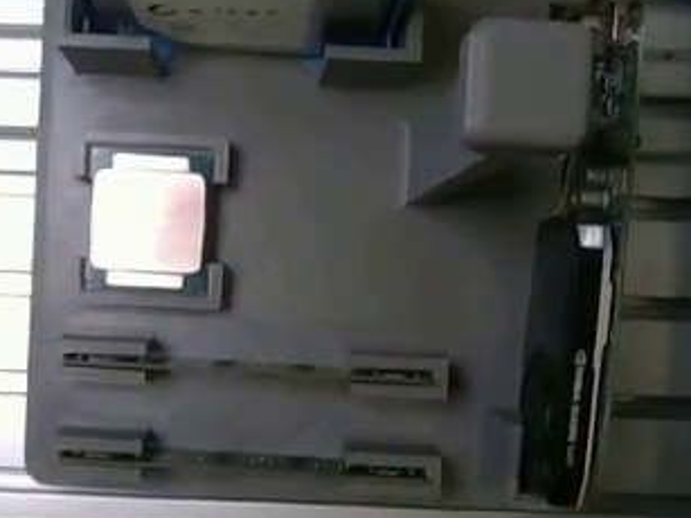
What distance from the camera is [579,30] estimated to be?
0.215 meters

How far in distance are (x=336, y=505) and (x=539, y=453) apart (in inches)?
3.70

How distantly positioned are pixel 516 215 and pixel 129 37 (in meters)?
0.161

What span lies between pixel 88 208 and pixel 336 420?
0.415 feet

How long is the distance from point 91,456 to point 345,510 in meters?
0.104

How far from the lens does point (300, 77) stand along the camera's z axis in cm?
34.9

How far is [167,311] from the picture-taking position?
33.9 cm

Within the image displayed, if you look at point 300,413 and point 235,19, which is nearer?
point 235,19

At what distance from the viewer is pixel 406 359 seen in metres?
0.329

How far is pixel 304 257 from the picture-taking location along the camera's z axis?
0.345m

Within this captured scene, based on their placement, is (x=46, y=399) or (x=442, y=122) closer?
(x=442, y=122)

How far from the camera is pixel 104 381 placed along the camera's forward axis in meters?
0.336

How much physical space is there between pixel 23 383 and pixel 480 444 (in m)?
0.184

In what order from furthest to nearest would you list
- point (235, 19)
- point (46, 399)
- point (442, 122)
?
point (46, 399)
point (235, 19)
point (442, 122)

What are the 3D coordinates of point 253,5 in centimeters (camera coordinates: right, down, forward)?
(-3.1, -8.2, 29.5)

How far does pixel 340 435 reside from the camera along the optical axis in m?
0.344

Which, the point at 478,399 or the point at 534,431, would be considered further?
the point at 478,399

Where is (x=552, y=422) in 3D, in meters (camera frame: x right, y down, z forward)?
(0.065, 0.052, 0.287)

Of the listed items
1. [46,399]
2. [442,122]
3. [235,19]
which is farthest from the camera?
[46,399]

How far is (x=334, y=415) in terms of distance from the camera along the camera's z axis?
1.129ft

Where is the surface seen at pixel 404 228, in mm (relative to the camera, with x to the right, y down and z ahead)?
(22, -11, 349)

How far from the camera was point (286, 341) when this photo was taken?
343 millimetres

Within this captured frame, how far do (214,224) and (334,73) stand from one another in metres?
0.072
